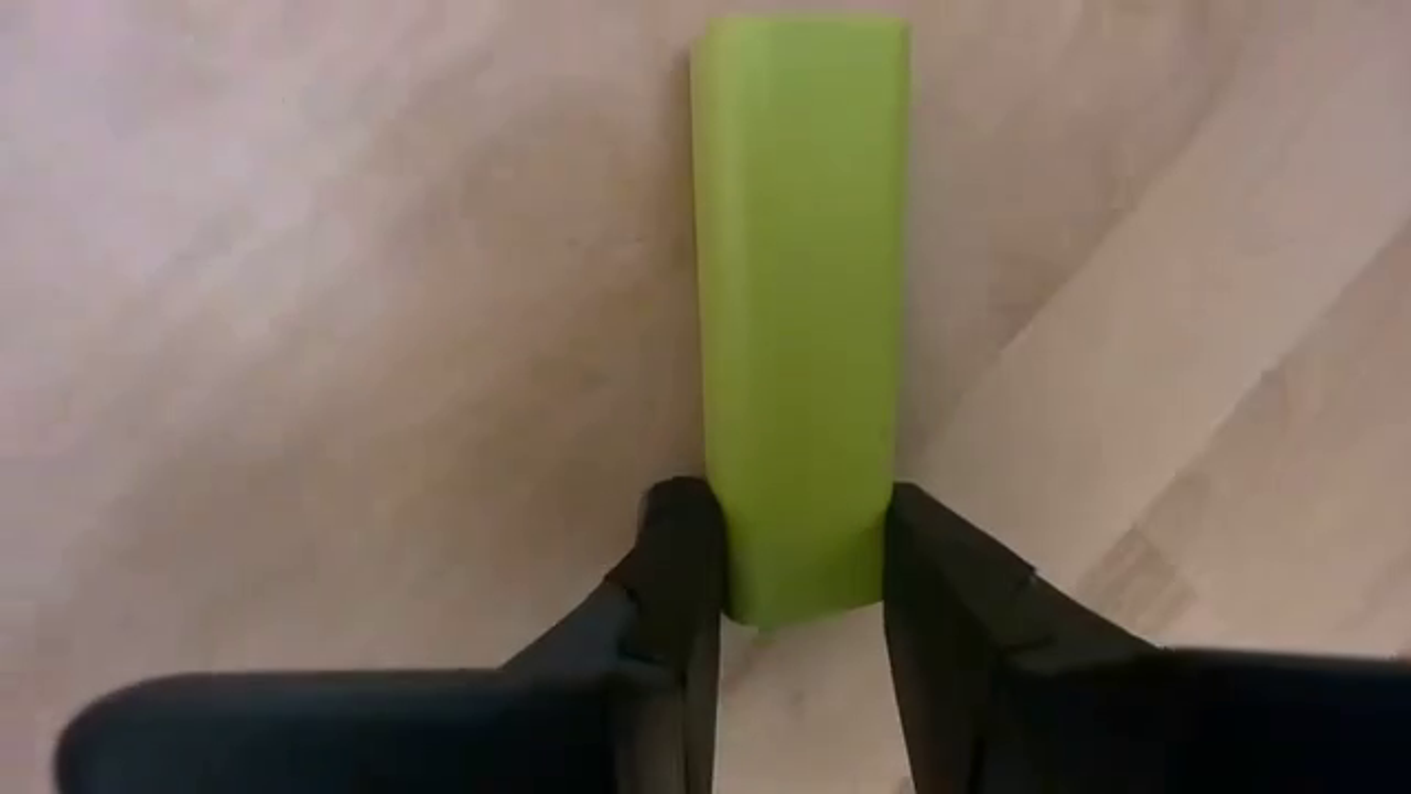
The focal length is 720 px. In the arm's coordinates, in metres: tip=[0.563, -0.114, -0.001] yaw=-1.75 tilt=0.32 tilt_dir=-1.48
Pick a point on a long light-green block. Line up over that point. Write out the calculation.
Long light-green block: at (799, 287)
Where the gripper would land: (777, 528)
Offset right in the picture ≈ -0.005 m, after correcting for the viewing angle (in raw pixels, the point is right of the landing spot)
Offset up in the picture ≈ 0.038 m
Picture right, in the arm's axes = (cos(yaw), sin(yaw)) = (cos(-1.75), sin(-1.75)) = (-0.178, -0.984)
Picture up, in the arm's axes = (-sin(yaw), cos(yaw)) = (0.984, -0.178)
Move = offset right × picture right + offset up × picture up = -0.005 × (-0.178, -0.984) + 0.038 × (0.984, -0.178) = (0.038, -0.002) m
Target = tip + move = (0.563, -0.114) + (0.038, -0.002) = (0.601, -0.116) m
Distance to move = √(0.038² + (-0.002)²) = 0.038 m
Lined up before moving (within 0.02 m)? 0.038 ≥ 0.02, so no
